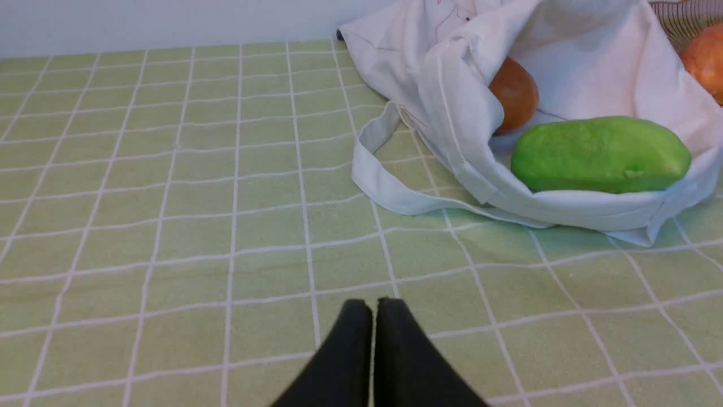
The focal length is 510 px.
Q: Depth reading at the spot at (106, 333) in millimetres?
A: Approximately 273 millimetres.
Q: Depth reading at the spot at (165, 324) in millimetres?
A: Approximately 278 millimetres.
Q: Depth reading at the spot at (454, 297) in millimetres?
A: Approximately 288 millimetres.
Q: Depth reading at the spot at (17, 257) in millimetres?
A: Approximately 314 millimetres.
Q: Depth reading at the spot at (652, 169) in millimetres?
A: Approximately 258 millimetres.
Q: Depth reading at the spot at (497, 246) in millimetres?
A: Approximately 317 millimetres.
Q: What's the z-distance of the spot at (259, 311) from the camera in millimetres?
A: Approximately 283 millimetres.
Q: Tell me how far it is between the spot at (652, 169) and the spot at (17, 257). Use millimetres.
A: Approximately 365 millimetres.
